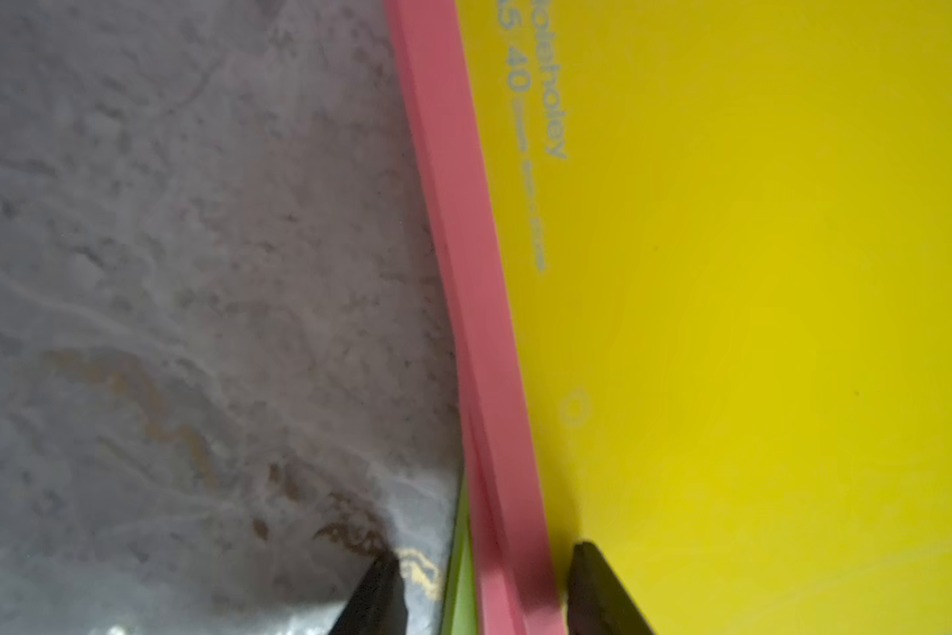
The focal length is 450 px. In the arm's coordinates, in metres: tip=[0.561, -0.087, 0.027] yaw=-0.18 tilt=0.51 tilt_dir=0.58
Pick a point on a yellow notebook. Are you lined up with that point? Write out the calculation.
Yellow notebook: pixel (734, 117)
Where the gripper would land: (479, 550)
Offset right in the picture ≈ 0.051 m
Offset up in the picture ≈ 0.087 m
Picture right, in the arm's axes = (cos(yaw), sin(yaw)) = (cos(-0.18), sin(-0.18)) = (0.984, -0.179)
Picture up, in the arm's axes = (-sin(yaw), cos(yaw)) = (0.179, 0.984)
Move = offset right * picture right + offset up * picture up = 0.051 * (0.984, -0.179) + 0.087 * (0.179, 0.984) = (0.066, 0.076) m
Goal = tip + move = (0.561, -0.087) + (0.066, 0.076) = (0.627, -0.011) m
Length of the move = sqrt(0.066^2 + 0.076^2) = 0.101 m
Lined up (within 0.02 m)? 0.101 >= 0.02, so no
